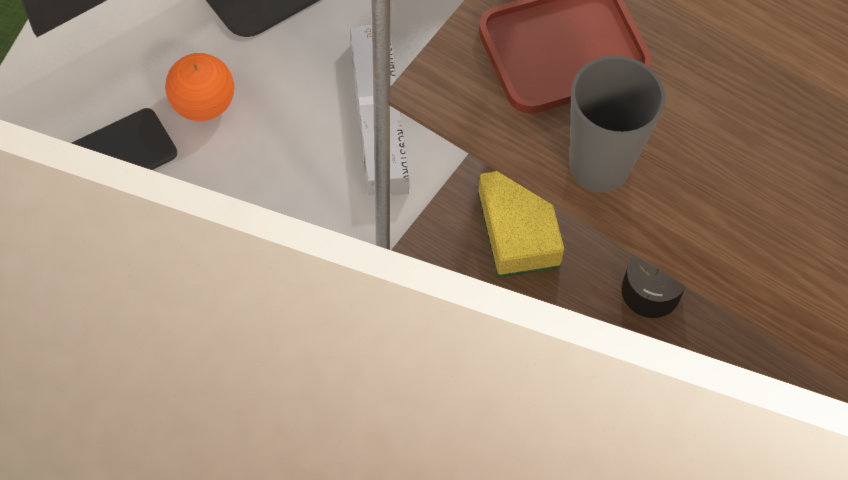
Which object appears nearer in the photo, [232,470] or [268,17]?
[232,470]

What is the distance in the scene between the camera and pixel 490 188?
1444 millimetres

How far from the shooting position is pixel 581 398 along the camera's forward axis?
924mm

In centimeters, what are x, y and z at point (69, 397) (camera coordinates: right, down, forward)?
(-33.6, 14.9, 135.7)

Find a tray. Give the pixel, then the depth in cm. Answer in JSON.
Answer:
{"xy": [554, 45], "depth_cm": 120.2}

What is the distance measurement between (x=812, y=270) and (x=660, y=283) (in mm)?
255

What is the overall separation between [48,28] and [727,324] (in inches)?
29.81

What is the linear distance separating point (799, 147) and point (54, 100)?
31.38 inches

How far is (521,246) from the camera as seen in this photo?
1.414 metres

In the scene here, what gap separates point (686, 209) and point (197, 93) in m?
0.570

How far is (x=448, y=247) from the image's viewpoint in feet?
4.782

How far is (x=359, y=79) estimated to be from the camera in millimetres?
1512

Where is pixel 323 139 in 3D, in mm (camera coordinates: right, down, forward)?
(-107, -107, 1520)

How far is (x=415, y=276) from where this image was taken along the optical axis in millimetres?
875

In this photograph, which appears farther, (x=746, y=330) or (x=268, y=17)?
(x=268, y=17)

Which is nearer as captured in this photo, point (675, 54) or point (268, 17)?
point (675, 54)

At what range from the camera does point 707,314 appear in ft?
4.691

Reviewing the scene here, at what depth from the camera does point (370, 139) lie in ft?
4.852
